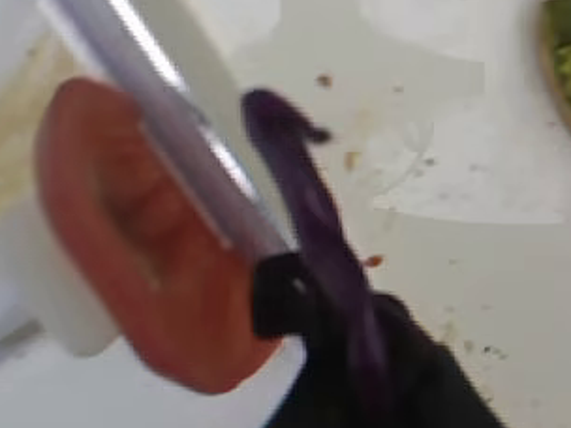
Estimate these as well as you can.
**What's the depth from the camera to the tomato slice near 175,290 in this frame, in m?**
About 0.227 meters

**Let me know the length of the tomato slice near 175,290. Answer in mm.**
About 84 millimeters

